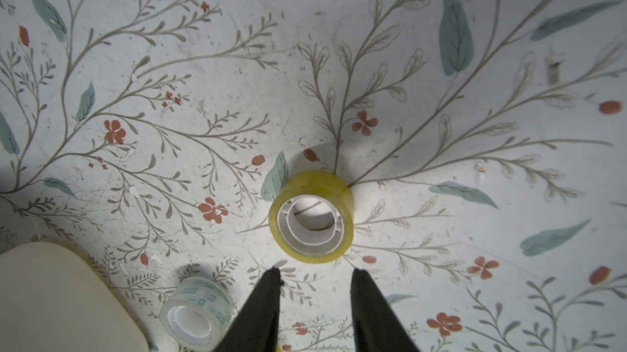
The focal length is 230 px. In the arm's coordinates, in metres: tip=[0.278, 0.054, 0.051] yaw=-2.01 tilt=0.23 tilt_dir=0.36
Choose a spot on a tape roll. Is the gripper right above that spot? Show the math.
Tape roll: pixel (310, 215)
Spot straight below the gripper: (330, 229)
Offset right in the image: about -0.013 m
Offset up in the image: about -0.002 m
Image right, in the arm's axes = (cos(yaw), sin(yaw)) = (cos(-2.01), sin(-2.01)) = (-0.425, -0.905)
Image up, in the arm's axes = (-sin(yaw), cos(yaw)) = (0.905, -0.425)
Move = offset right * image right + offset up * image up = -0.013 * (-0.425, -0.905) + (-0.002) * (0.905, -0.425) = (0.004, 0.013) m
Goal = tip + move = (0.278, 0.054) + (0.004, 0.013) = (0.282, 0.067) m
Distance to move = sqrt(0.004^2 + 0.013^2) = 0.014 m
Lined up (within 0.02 m)? 0.014 < 0.02, so yes
